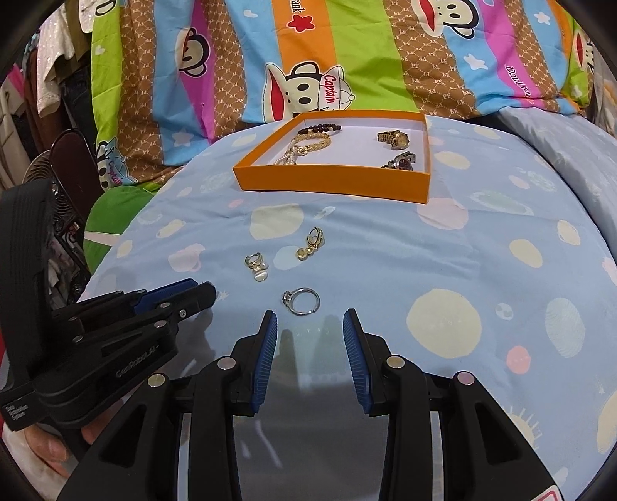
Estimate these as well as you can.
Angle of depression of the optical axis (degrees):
46
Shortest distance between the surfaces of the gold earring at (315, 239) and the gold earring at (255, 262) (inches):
1.0
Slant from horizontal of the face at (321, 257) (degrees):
0
